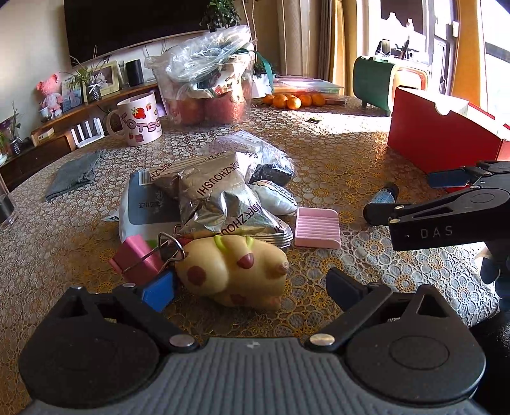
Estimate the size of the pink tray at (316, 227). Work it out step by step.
Real span ~ 4.4 cm
Edge pixels: (294, 226), (340, 229)
Apparent span = sqrt((340 - 294)**2 + (229 - 226)**2) = 46 px
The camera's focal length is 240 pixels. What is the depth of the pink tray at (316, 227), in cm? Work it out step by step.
Distance = focal length * real span / apparent span = 240 * 4.4 / 46 = 23.0 cm
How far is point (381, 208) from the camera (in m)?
0.192
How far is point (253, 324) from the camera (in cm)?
15.5
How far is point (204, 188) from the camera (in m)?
0.162
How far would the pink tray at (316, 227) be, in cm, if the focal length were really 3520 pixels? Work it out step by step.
Distance = focal length * real span / apparent span = 3520 * 4.4 / 46 = 336.7 cm
